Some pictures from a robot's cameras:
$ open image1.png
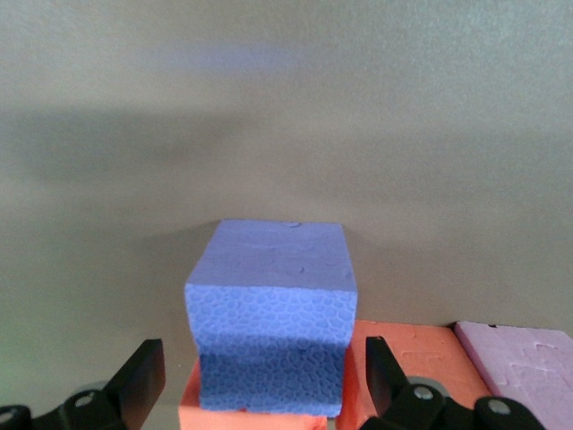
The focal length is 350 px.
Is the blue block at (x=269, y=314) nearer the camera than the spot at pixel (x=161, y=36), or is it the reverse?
I'd say the blue block at (x=269, y=314).
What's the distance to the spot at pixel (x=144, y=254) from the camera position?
Estimated at 18 centimetres.
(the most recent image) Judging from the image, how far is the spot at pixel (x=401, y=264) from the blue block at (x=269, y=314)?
My estimate is 9 centimetres.
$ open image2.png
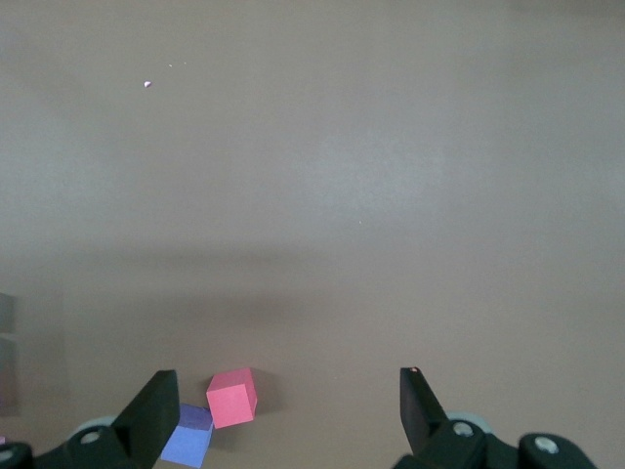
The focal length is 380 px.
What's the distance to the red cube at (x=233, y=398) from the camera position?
That's 56 centimetres.
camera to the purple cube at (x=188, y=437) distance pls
Roughly 56 centimetres.
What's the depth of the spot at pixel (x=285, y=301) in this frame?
It's 61 centimetres away.
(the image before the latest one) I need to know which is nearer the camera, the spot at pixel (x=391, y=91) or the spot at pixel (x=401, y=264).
The spot at pixel (x=391, y=91) is nearer the lens.
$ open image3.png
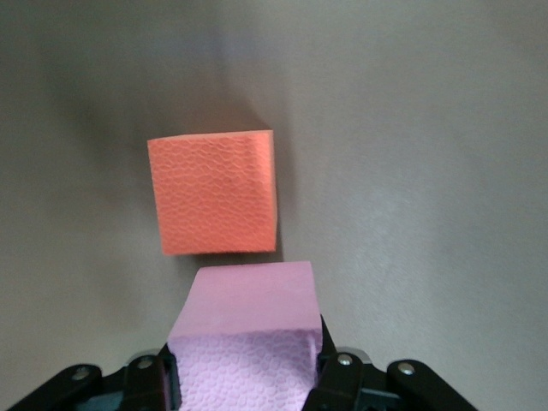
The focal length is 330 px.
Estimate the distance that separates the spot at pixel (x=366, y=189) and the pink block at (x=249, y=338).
Looks like 14 centimetres.
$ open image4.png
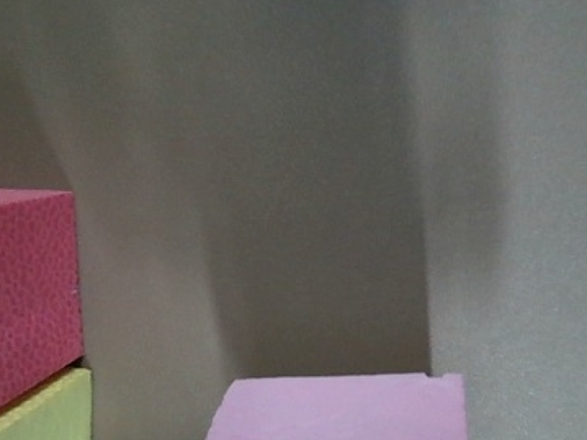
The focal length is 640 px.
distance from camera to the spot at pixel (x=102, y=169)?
Around 23 centimetres.
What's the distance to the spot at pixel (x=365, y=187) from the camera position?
Roughly 21 centimetres from the viewpoint.
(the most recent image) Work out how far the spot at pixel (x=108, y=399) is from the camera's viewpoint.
Maybe 24 centimetres.
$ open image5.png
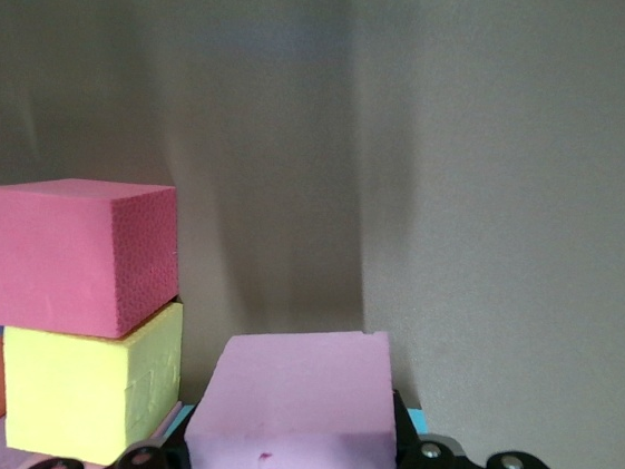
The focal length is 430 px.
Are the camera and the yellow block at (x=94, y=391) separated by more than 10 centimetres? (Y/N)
Y.
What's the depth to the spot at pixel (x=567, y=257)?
Around 21 centimetres.
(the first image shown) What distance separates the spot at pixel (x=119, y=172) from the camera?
About 17 centimetres from the camera.
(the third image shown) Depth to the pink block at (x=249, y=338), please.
I'd say 12 centimetres.
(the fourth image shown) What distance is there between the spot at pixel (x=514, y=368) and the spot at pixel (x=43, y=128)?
Best guess: 18 centimetres.
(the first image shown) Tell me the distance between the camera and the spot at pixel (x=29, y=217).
Maybe 18 centimetres.
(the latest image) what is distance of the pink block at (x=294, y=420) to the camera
That's 12 centimetres.
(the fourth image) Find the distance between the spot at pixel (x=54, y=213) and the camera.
The depth is 22 centimetres.
